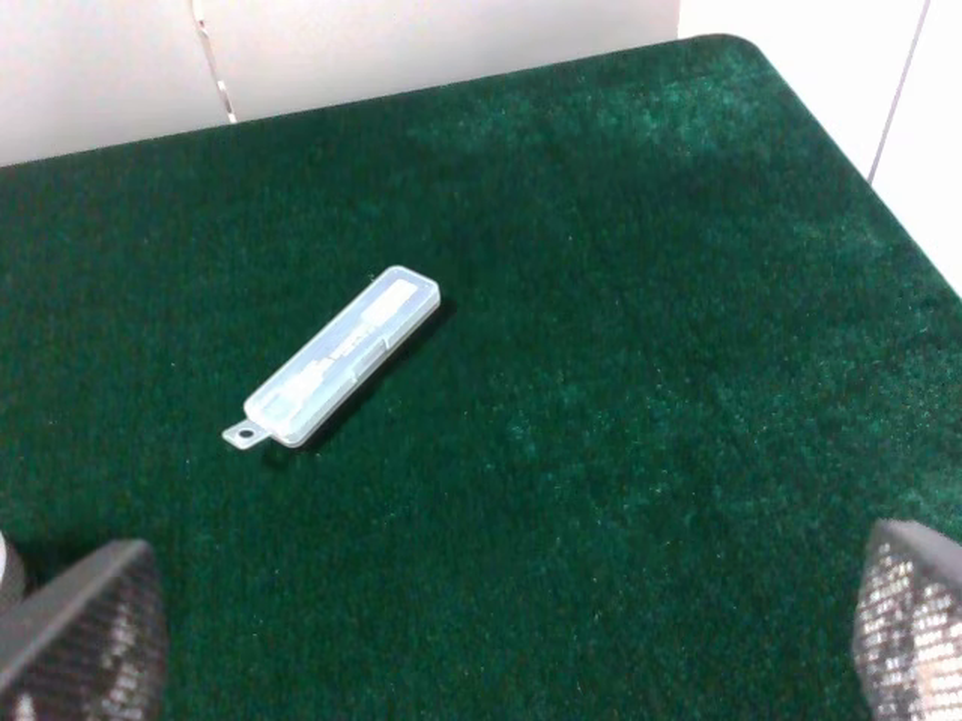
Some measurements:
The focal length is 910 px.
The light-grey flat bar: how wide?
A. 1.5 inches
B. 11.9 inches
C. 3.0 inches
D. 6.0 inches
A. 1.5 inches

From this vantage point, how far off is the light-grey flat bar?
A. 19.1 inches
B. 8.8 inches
A. 19.1 inches

